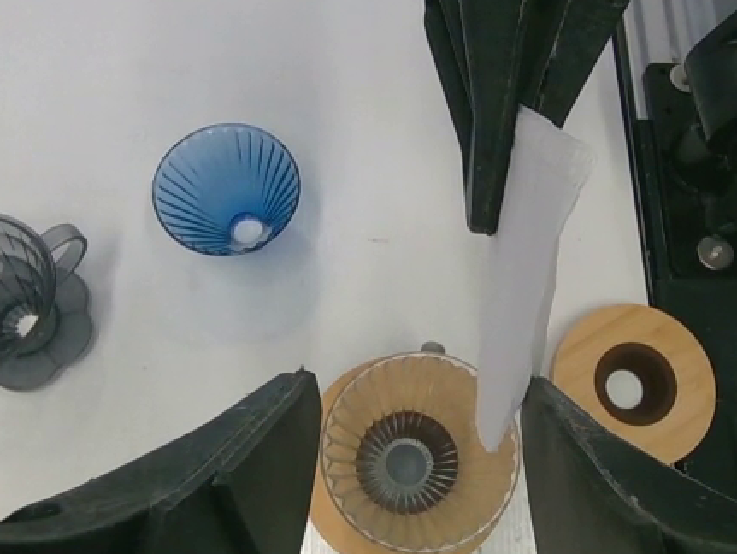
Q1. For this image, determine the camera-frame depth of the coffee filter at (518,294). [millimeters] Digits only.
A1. 176

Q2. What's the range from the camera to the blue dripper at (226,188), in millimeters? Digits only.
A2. 499

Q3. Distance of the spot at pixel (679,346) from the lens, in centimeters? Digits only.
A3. 46.6

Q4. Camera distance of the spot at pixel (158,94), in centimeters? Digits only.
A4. 56.8

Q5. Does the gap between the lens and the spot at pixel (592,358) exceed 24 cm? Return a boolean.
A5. True

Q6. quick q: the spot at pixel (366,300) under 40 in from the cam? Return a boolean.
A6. True

